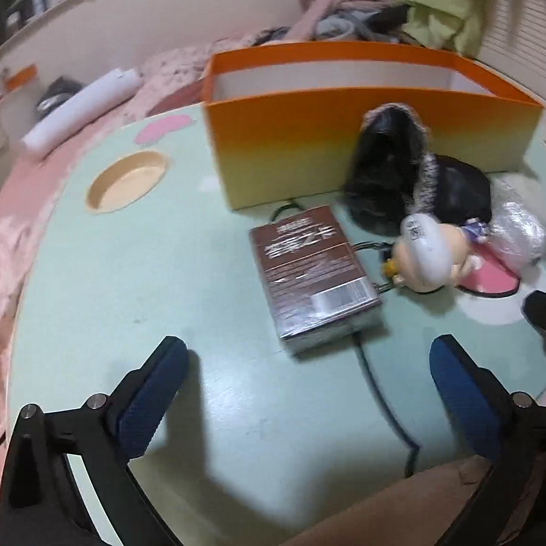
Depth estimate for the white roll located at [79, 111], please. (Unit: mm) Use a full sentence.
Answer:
In this image, the depth of the white roll located at [79, 111] is roughly 667mm.
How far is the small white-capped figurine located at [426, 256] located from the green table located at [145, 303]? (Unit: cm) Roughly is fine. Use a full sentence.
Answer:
The small white-capped figurine located at [426, 256] and the green table located at [145, 303] are 13cm apart.
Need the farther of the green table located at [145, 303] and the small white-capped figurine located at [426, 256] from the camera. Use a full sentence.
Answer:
When the green table located at [145, 303] and the small white-capped figurine located at [426, 256] are compared by camera distance, the farther is the green table.
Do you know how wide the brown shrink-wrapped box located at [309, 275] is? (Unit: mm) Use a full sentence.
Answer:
The real width of the brown shrink-wrapped box located at [309, 275] is roughly 38mm.
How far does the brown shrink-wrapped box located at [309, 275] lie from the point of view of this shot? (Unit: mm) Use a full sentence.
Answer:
In this image, the depth of the brown shrink-wrapped box located at [309, 275] is roughly 110mm.
